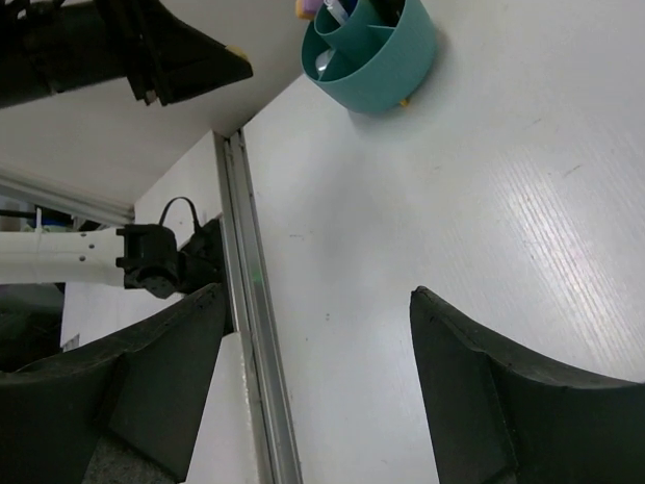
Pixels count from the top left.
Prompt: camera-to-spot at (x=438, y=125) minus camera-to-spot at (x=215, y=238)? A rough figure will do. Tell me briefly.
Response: Close to -8 inches.

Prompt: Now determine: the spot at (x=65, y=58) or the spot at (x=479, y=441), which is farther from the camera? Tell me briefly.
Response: The spot at (x=65, y=58).

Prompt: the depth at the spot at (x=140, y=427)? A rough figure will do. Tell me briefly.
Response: Approximately 3 inches.

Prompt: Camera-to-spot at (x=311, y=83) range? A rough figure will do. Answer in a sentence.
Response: I'd say 25 inches.

